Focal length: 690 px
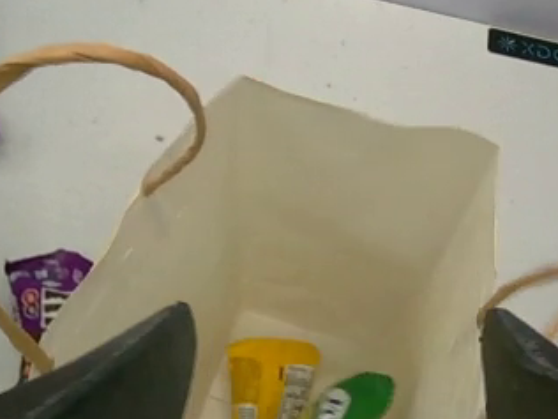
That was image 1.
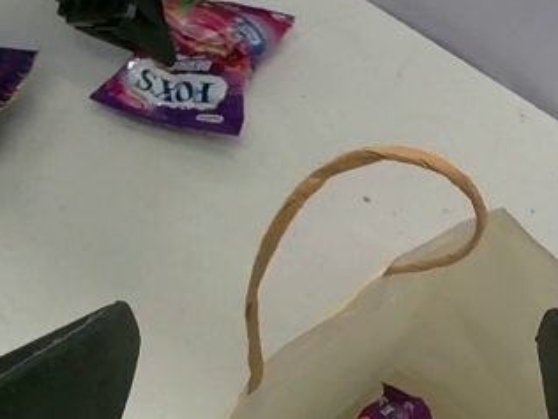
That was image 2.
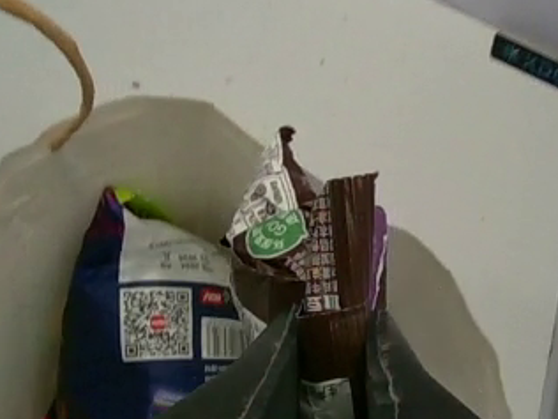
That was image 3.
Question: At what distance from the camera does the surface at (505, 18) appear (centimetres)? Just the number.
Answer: 66.1

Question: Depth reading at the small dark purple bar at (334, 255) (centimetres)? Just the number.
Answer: 14.9

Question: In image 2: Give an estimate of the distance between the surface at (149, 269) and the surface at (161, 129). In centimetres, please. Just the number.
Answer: 14.2

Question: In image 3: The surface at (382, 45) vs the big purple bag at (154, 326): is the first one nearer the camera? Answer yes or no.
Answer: No

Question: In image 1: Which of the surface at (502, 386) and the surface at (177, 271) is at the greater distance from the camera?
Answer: surface at (177, 271)

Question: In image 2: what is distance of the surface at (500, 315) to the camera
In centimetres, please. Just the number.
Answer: 34.3

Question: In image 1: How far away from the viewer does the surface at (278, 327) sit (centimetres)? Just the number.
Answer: 49.6

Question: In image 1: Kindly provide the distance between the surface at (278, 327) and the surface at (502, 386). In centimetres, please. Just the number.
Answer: 37.5

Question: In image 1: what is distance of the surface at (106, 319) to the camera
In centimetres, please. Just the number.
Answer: 26.3

